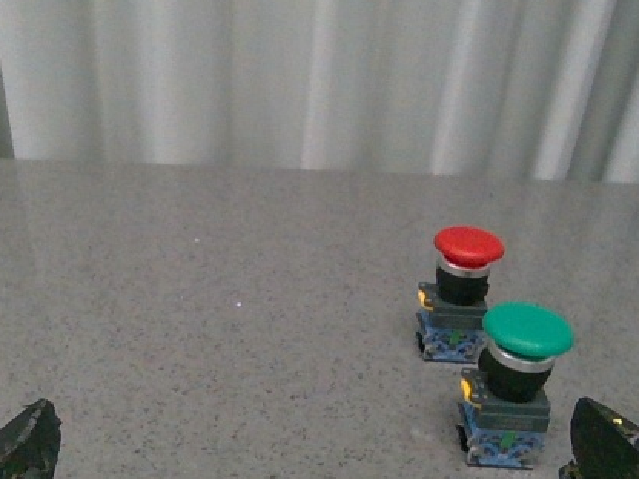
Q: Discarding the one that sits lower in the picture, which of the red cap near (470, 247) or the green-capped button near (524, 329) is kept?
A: the red cap
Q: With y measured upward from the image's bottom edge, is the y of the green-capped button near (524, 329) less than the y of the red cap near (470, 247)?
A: yes
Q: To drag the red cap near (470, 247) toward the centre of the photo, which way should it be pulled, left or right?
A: left
